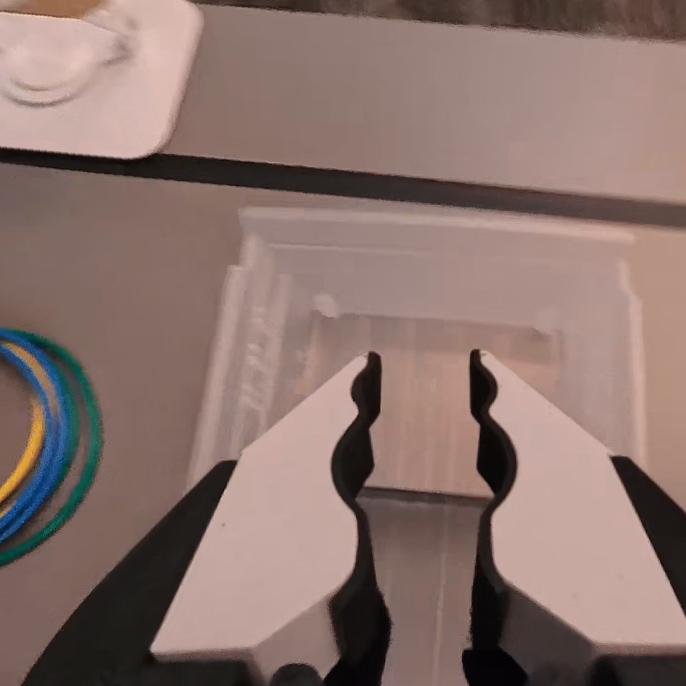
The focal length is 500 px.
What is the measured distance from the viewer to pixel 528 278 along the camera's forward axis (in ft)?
0.987

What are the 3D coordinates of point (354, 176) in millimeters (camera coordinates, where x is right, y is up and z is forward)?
(16, 127, 421)

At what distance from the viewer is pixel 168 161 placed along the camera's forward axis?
0.456 metres

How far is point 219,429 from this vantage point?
26.1 cm

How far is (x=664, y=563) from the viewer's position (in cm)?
6.4

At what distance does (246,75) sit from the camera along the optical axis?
0.476 metres

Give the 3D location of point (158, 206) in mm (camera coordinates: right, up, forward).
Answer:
(-134, 101, 441)

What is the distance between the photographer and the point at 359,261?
1.048ft

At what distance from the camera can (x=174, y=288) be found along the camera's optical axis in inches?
16.22

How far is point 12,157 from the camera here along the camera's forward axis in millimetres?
483

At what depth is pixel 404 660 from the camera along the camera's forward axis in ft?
0.935
